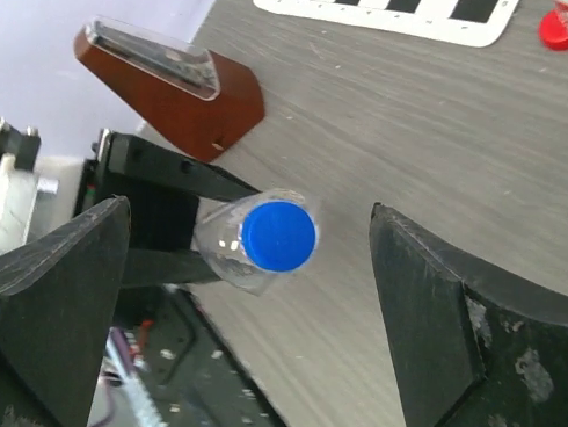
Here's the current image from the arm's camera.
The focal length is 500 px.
Which of the brown metronome or the blue cap near x=279, y=225 has the larger y coordinate if y increases upward in the image?
the brown metronome
If someone named the wrong side of the blue cap near x=279, y=225 for the brown metronome from the camera's view, which side would the error say: right or left?
right
If the blue cap near x=279, y=225 were pushed straight toward the brown metronome, which way would it move from the camera's view, left or right?
left
Suppose a leash fixed at the camera lets a toy go as far as the blue cap near x=279, y=225 at most. Could the toy get to the brown metronome?
no
If this image loads line by line from the bottom up, which of the blue cap near x=279, y=225 or the brown metronome appears on screen first?
the blue cap
